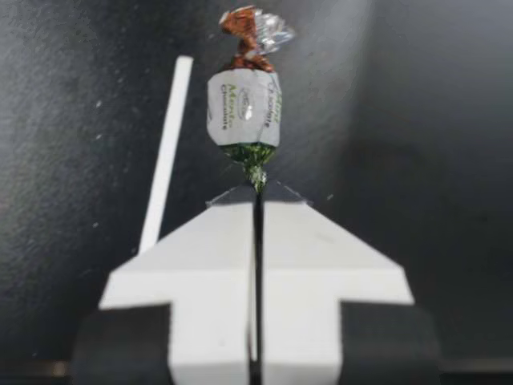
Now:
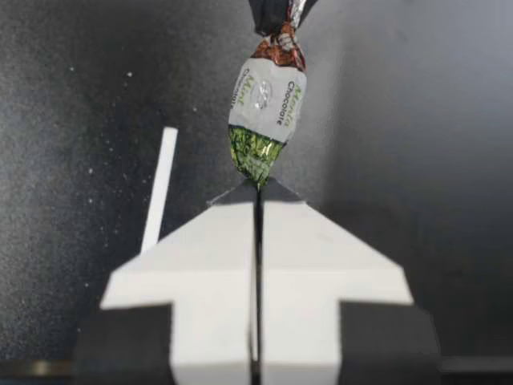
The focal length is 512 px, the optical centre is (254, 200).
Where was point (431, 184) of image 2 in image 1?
[464, 122]
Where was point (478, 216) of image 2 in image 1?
[511, 158]
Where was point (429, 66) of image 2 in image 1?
out of view
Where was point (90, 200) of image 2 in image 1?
[98, 136]
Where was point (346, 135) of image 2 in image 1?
[375, 67]
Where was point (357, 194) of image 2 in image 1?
[383, 133]
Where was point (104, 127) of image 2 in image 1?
[113, 56]
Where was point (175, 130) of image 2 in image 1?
[190, 60]
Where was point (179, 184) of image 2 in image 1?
[193, 120]
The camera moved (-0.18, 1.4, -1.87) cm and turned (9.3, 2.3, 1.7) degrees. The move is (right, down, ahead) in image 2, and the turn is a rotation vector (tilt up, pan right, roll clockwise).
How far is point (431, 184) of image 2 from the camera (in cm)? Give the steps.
Match in image 1: (464, 122)
Lens distortion: small
With the camera's turn undone = (464, 122) rotated by (-9.3, -2.3, -1.7) degrees = (437, 201)
Shift in y = 201 - 184 = 17 px
Pixels from centre = 201 - 200 = 1 px
Depth = (focal length * move down - pixels from centre * move ahead) / shift = (512 * 1.4 - 1 * (-1.87)) / 17 = (716.8 - (-1.87)) / 17 = 718.67 / 17 = 42.3 cm
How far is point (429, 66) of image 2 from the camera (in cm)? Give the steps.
Match in image 1: out of view, so can't triangulate
Estimated depth ≈ 44.4 cm
